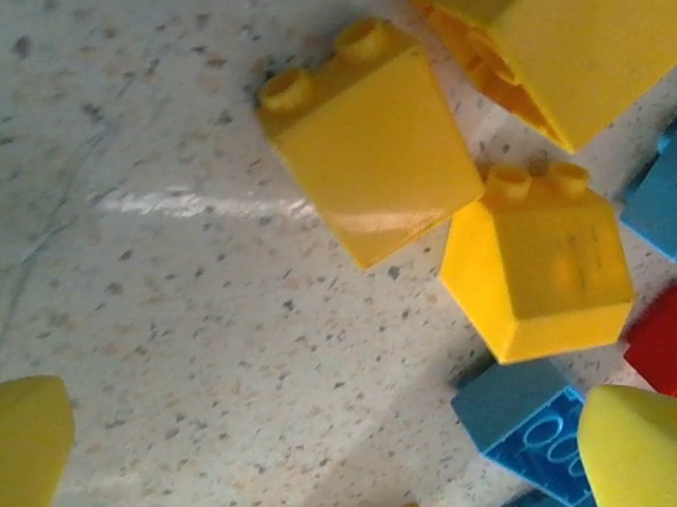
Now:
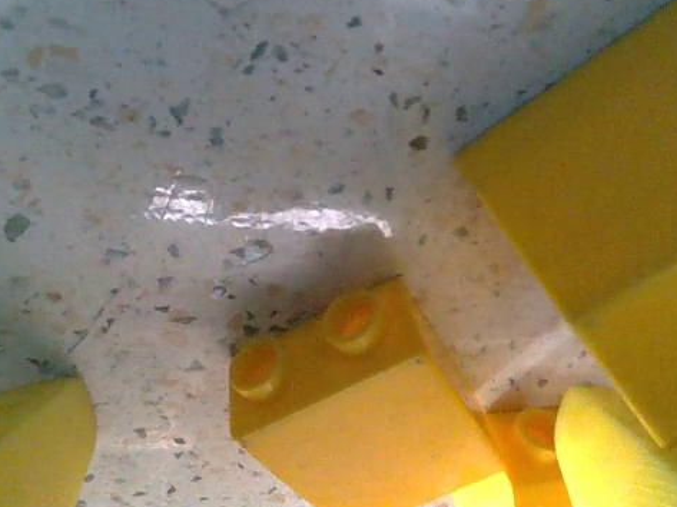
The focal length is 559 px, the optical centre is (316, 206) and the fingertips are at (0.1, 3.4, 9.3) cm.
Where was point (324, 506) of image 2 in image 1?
[340, 231]
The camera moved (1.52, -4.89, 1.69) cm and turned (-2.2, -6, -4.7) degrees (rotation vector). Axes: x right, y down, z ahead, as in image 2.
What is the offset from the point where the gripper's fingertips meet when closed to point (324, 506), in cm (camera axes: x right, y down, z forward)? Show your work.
Same point in image 1: (340, 231)
Lens distortion: small
Without the rotation = (340, 231) rotated by (2.2, 6, 4.7) degrees = (398, 214)
Disparity in y = 214 − 506 = -292 px
Pixels from centre = 214 − 206 = 8 px
Depth = (focal length × move down − pixels from centre × move ahead) ÷ disparity = (559 × (-4.89) − 8 × 1.69) ÷ (-292) = (-2733.51 − 13.52) ÷ (-292) = -2747.03 ÷ (-292) = 9.4 cm
Right of the camera = (x − centre x) × depth ÷ focal length = (324 − 316) × 9.4 ÷ 559 = 0.1 cm
Down from the camera = (y − centre y) × depth ÷ focal length = (506 − 206) × 9.4 ÷ 559 = 5.0 cm
From the fingertips = (right, down, depth) − fingertips = (0.1, 5.0, 9.4) − (0.1, 3.4, 9.3) = (0.0, 1.6, 0.1) cm
Would the fingertips close on that exact spot? maybe
